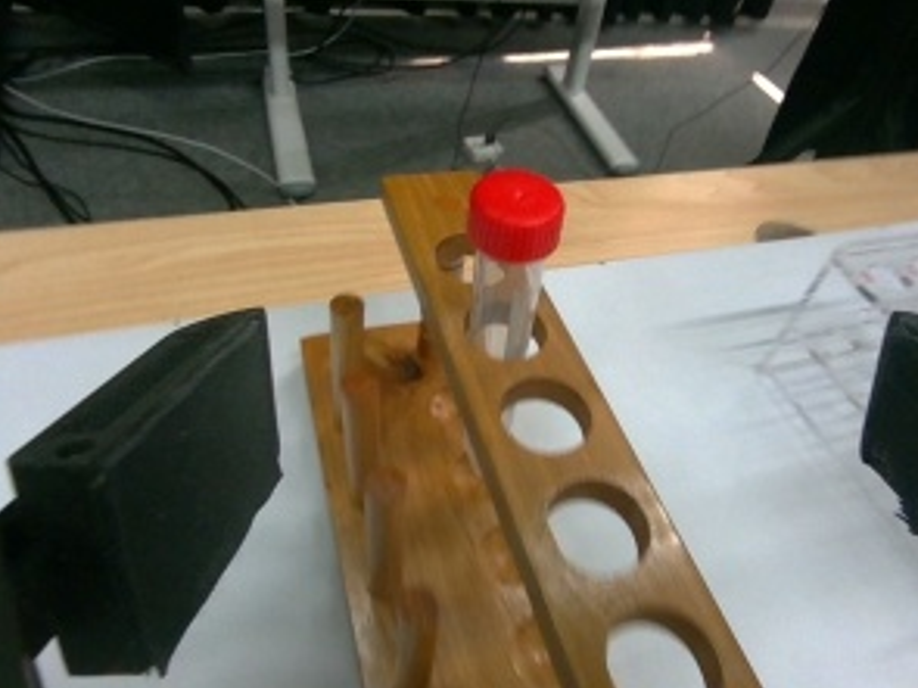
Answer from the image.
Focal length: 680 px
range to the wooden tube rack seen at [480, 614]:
19.8 centimetres
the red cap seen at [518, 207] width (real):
1.9 centimetres
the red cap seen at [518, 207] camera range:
14.4 centimetres
